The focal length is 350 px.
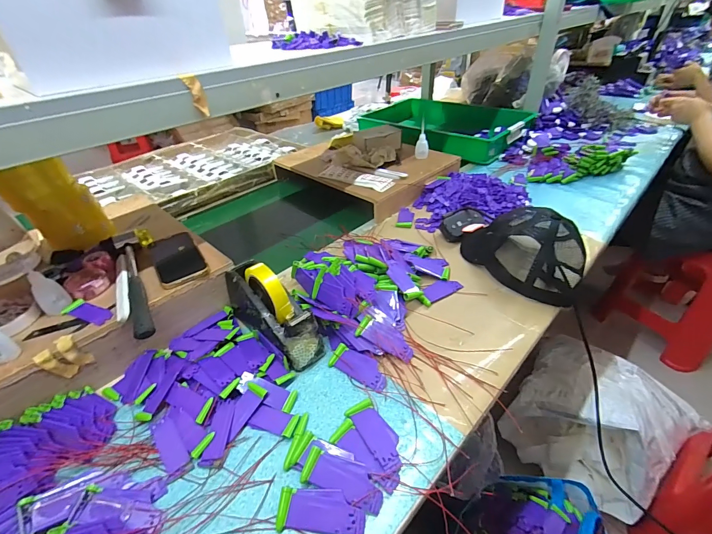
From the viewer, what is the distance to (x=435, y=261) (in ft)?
2.226

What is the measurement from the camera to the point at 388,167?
944 millimetres

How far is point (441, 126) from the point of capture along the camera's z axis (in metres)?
1.467

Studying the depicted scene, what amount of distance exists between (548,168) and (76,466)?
114.6 cm

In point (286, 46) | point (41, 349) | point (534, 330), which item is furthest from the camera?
point (286, 46)

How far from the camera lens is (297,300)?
581mm

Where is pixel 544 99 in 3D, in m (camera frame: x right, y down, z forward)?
(0.700, -0.621, 1.281)

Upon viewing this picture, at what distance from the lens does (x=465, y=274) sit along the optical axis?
663 mm

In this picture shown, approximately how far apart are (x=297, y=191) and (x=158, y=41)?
62.5 centimetres

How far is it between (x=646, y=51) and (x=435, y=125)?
130.0cm

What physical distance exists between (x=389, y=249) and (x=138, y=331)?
1.393 ft

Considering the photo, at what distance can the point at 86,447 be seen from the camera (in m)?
0.417

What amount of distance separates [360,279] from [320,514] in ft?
1.058

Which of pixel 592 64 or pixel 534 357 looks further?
pixel 592 64

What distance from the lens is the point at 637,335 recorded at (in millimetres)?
1427

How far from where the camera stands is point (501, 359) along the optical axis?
1.633ft

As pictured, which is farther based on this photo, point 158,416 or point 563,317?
point 563,317

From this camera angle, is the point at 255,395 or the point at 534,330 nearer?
the point at 255,395

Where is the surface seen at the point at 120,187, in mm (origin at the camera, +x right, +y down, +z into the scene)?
(-712, -241, 1046)

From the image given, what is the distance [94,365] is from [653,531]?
4.042 ft

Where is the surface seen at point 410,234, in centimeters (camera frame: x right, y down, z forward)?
(12.3, -7.3, 77.8)

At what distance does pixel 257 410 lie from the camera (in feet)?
1.474

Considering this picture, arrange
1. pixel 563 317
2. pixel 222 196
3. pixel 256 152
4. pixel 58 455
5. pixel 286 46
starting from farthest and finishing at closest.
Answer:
pixel 563 317 > pixel 256 152 > pixel 222 196 > pixel 286 46 > pixel 58 455
